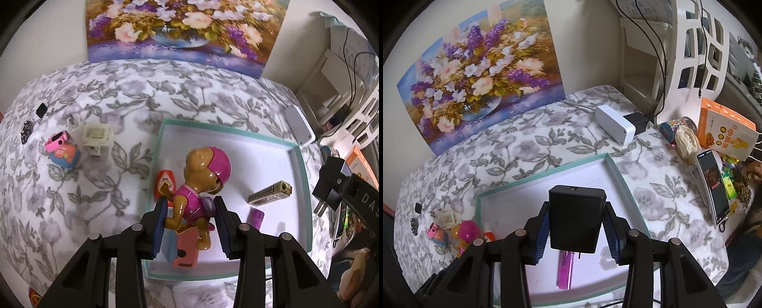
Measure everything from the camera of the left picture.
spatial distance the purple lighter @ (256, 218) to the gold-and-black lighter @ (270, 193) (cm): 5.8
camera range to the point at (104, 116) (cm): 24.3
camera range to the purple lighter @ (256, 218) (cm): 19.7
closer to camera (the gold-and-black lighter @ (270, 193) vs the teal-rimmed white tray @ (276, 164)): gold-and-black lighter
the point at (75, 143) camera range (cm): 21.1
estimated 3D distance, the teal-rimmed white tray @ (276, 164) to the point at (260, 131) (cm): 8.1
